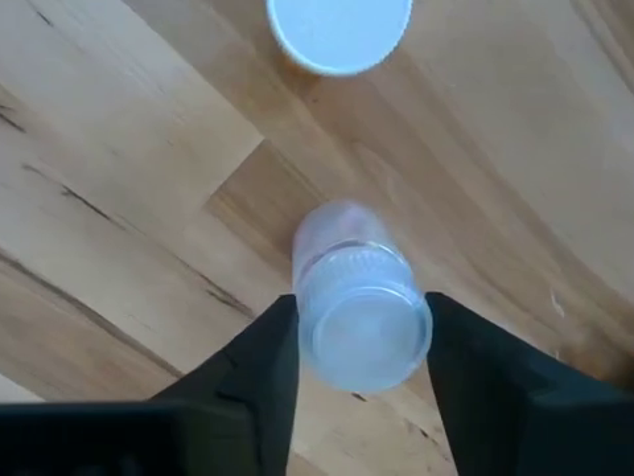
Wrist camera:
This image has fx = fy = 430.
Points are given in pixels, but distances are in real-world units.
Pixel (x=538, y=25) and pixel (x=251, y=41) are 92 mm apart.
In the depth comparison of pixel (x=251, y=41) and pixel (x=600, y=357), the closer one is pixel (x=251, y=41).
In this image, the depth of pixel (x=523, y=32) is roughly 136 mm.
